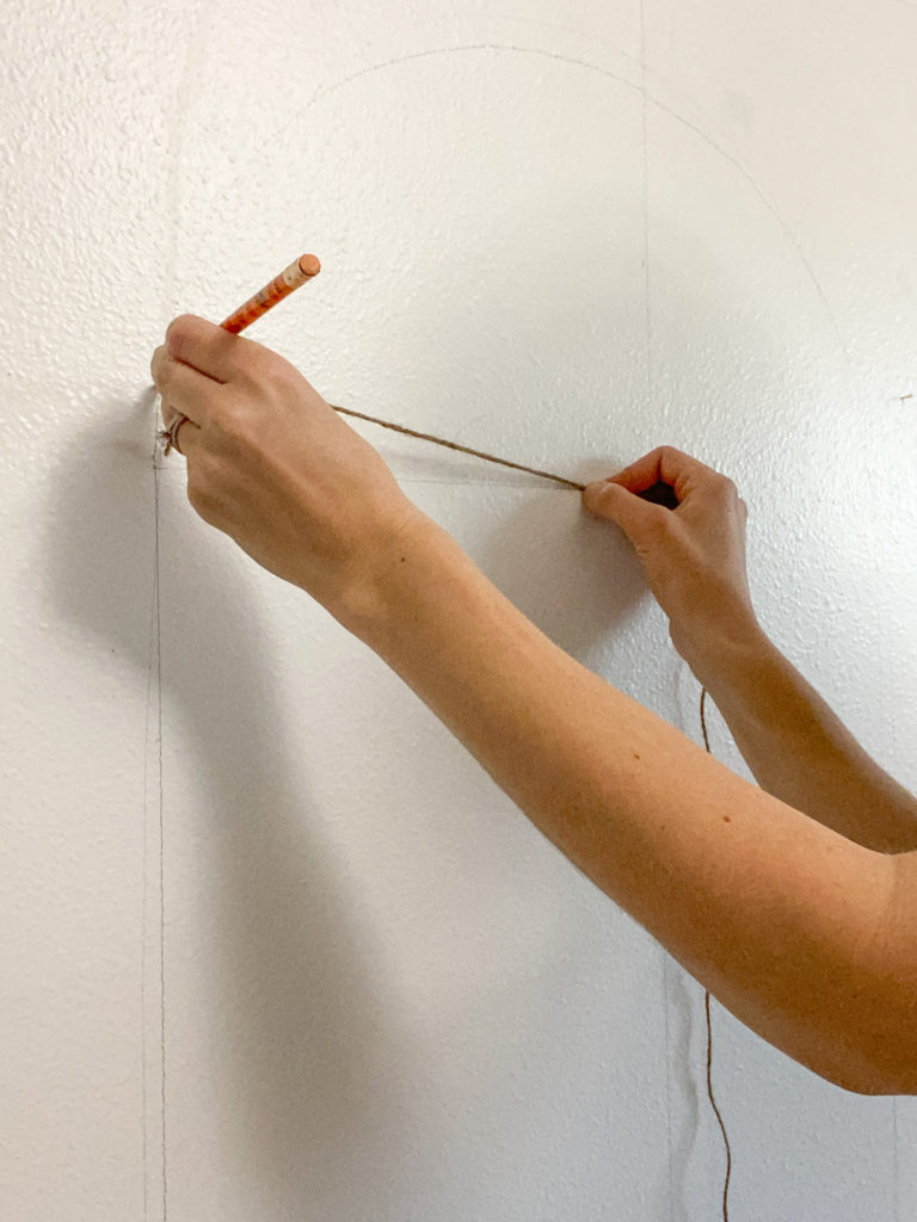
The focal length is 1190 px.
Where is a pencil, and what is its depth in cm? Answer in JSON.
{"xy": [272, 294], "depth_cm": 56.2}
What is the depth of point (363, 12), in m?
0.717
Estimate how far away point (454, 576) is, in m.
0.569
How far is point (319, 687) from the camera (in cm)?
70.7
